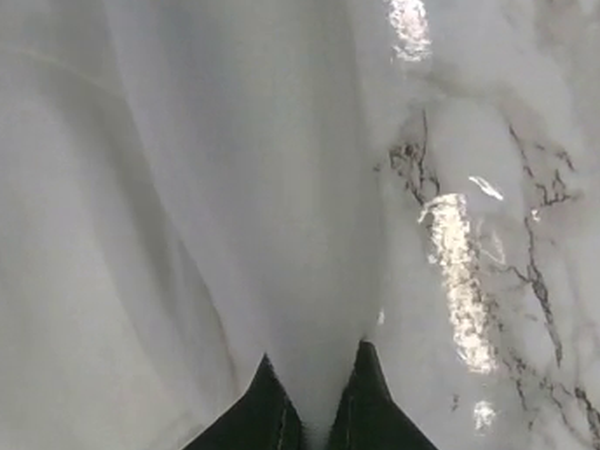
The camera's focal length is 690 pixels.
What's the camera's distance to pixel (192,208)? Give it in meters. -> The camera is 0.20m from pixel (192,208).
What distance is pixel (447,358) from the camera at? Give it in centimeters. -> Roughly 21cm from the viewpoint.
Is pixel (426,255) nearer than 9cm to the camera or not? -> No.
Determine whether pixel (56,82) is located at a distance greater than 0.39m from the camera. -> No.
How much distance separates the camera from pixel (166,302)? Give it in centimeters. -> Pixel (166,302) sits about 20cm away.
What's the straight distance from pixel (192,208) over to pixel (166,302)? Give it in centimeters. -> 3cm or so.
